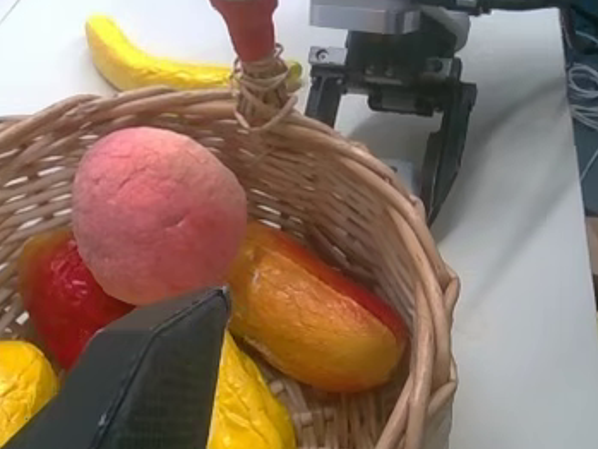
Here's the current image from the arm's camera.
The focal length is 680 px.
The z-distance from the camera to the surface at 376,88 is 32.9cm.
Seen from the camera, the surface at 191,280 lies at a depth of 23.9cm.
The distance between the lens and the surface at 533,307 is 29.7cm.
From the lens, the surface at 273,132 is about 24.8cm away.
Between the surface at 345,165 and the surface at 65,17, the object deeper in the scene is the surface at 65,17.
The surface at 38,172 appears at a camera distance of 26.3cm.
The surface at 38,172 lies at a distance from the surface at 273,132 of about 8.9cm.
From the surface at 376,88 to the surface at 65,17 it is 28.9cm.
